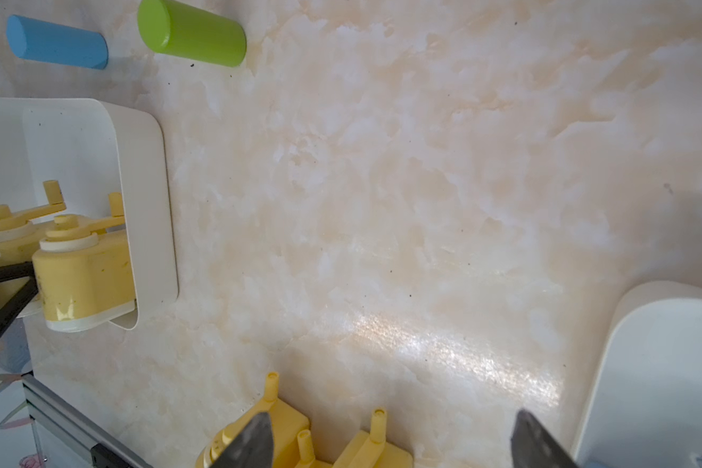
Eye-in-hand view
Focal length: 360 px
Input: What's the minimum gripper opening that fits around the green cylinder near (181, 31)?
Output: 0.030 m
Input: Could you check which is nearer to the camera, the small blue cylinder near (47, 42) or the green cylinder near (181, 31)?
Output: the green cylinder
